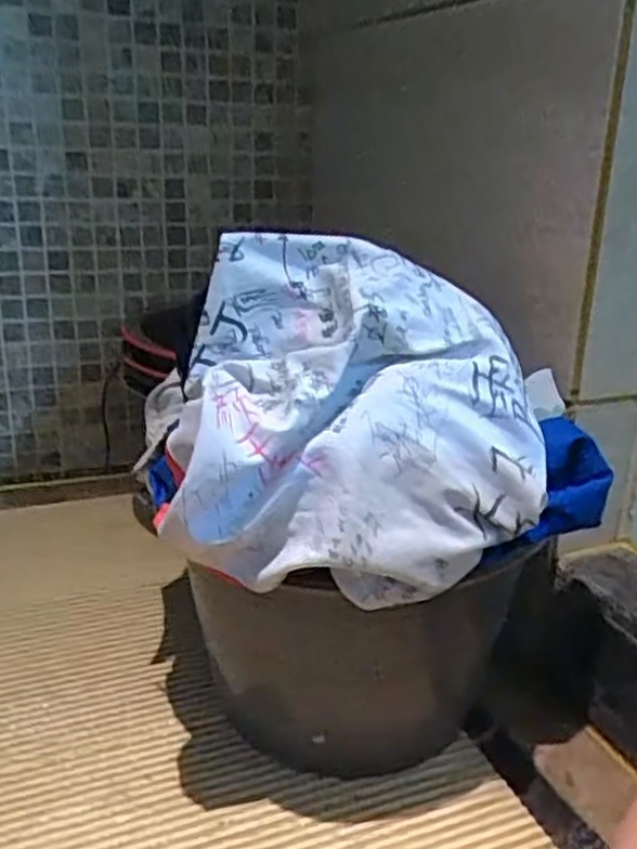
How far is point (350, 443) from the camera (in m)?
0.41
